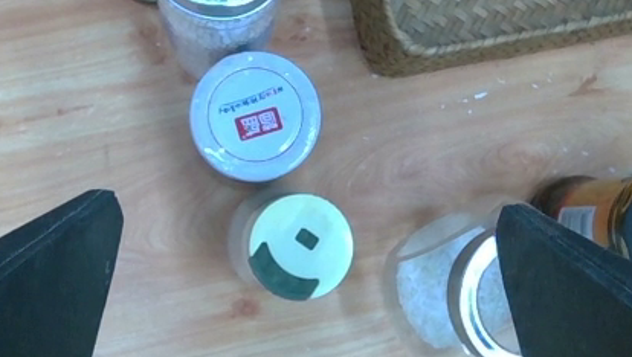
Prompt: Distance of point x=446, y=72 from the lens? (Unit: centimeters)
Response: ~42.1 cm

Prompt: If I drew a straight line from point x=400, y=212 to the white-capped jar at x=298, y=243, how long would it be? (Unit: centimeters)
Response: ~13.2 cm

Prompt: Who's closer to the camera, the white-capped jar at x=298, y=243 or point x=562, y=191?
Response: The white-capped jar at x=298, y=243

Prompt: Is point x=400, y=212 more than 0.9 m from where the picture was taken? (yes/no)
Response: No

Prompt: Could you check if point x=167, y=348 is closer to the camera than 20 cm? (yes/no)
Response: No

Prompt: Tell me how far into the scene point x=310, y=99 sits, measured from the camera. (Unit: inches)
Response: ~12.2 in

